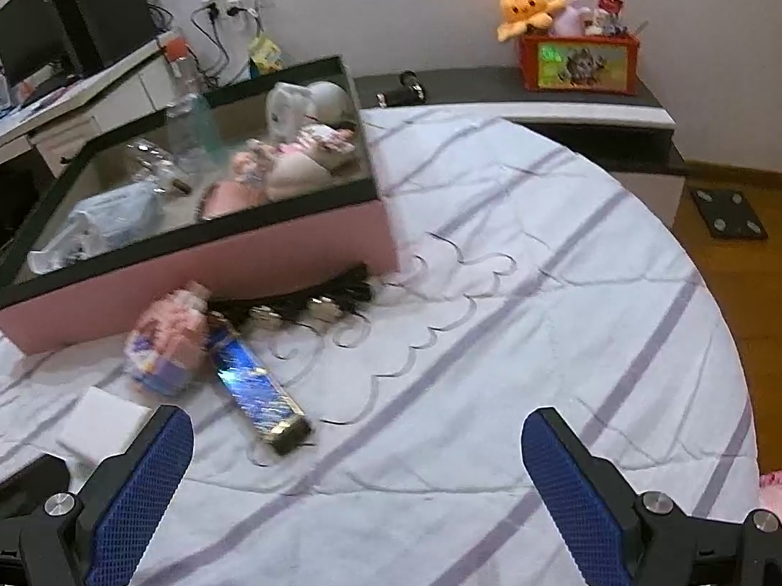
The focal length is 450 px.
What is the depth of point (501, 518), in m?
0.138
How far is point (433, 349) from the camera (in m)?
0.198
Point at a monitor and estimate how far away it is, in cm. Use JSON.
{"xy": [32, 37], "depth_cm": 115.4}
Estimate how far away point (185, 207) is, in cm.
33.5
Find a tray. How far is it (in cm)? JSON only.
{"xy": [190, 282], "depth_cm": 23.2}
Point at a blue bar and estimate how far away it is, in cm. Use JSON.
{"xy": [255, 386], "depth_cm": 19.2}
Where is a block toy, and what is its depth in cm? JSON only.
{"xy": [169, 343], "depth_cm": 19.9}
